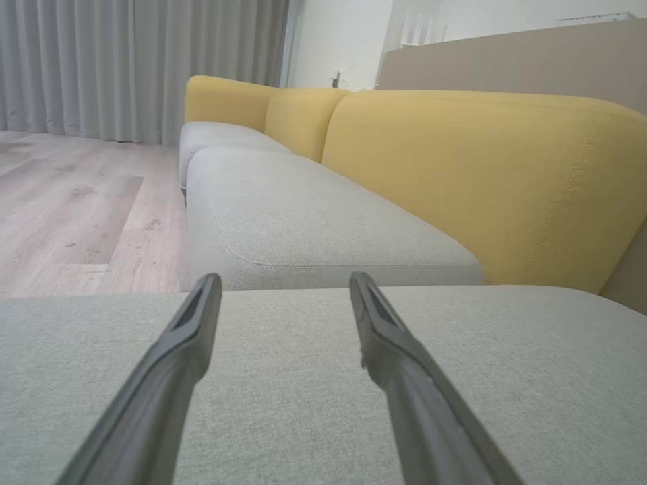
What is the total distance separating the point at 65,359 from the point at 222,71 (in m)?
3.583

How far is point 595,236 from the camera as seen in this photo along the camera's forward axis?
0.711m

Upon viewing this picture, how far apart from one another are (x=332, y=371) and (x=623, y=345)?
36.8cm

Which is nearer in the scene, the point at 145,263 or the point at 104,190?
the point at 145,263

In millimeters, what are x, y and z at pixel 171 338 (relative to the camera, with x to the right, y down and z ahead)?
(-37, 23, 75)

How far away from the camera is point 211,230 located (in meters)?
0.630

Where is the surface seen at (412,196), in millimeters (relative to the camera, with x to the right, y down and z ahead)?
(258, -135, 1016)

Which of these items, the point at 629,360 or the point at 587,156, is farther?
the point at 587,156

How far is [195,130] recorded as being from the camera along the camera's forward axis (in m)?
1.853

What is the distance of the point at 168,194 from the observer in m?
1.788

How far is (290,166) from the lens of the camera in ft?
3.885

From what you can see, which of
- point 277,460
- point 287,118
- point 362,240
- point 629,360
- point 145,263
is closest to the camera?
point 277,460

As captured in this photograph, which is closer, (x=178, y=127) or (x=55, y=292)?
(x=55, y=292)

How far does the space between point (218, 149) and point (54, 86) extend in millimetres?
2657

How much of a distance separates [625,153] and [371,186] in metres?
0.693

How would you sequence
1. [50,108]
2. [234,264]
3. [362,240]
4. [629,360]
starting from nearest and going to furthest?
[629,360], [234,264], [362,240], [50,108]

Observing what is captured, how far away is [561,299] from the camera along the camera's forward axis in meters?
0.513

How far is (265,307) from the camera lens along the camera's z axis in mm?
334

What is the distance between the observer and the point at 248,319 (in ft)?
0.987

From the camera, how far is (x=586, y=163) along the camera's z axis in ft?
2.129

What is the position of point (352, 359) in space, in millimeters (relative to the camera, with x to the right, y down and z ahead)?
(23, 95, 268)

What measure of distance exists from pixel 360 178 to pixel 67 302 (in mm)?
1124

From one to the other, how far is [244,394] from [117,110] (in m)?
3.564
